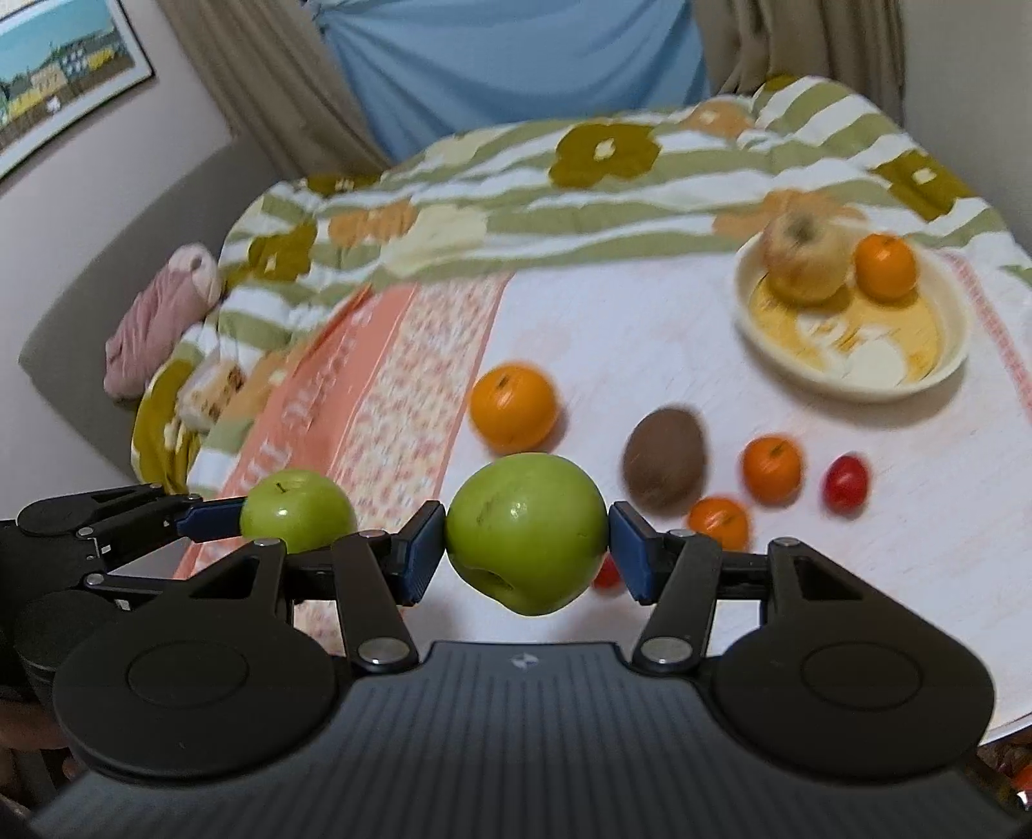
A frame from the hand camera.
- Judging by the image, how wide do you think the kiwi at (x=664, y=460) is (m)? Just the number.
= 0.051
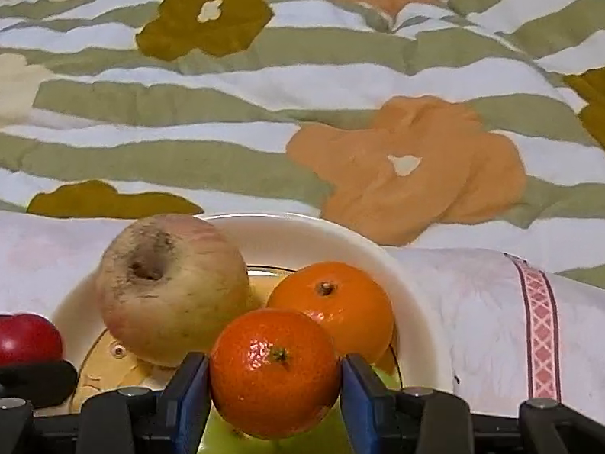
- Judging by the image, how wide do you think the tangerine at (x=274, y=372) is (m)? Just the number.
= 0.031
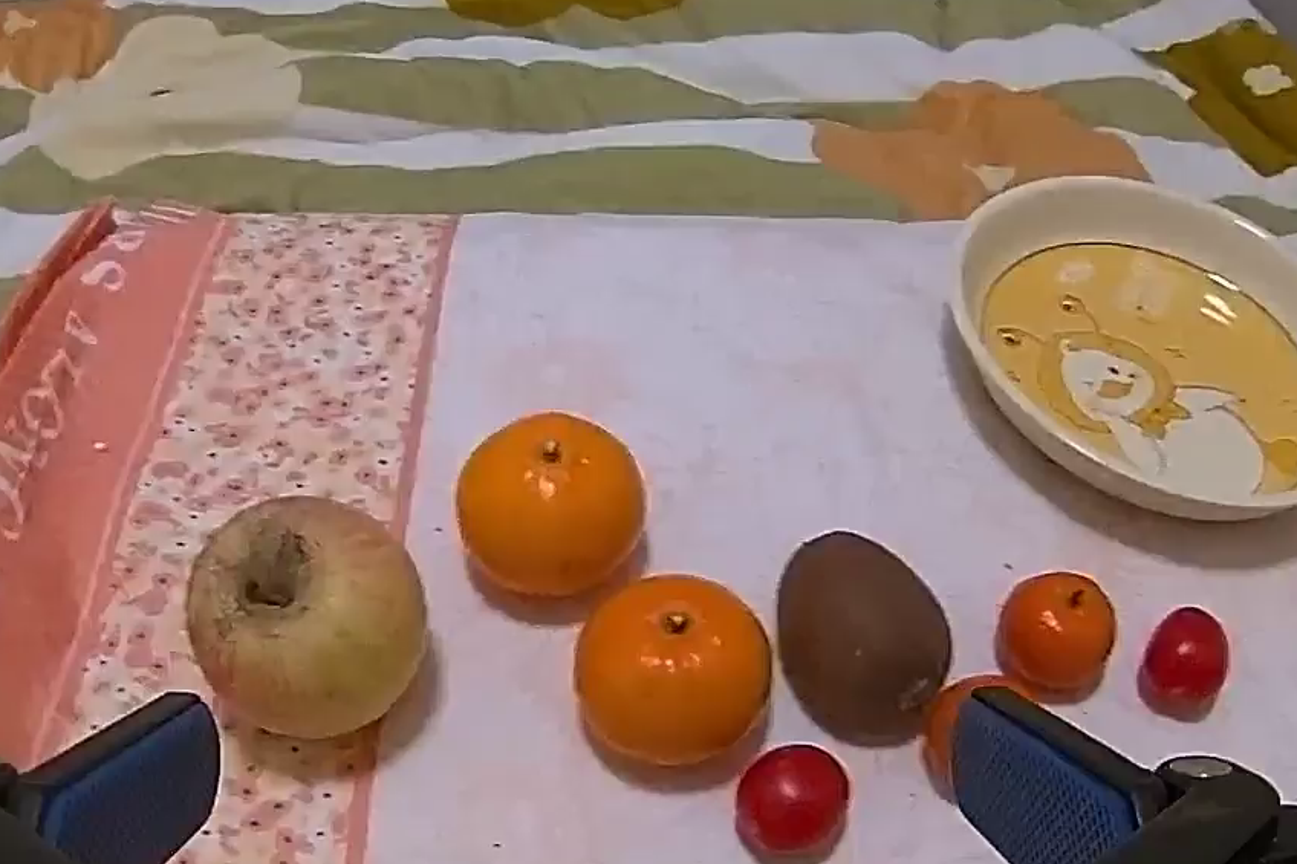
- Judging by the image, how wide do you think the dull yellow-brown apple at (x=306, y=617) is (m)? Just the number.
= 0.071
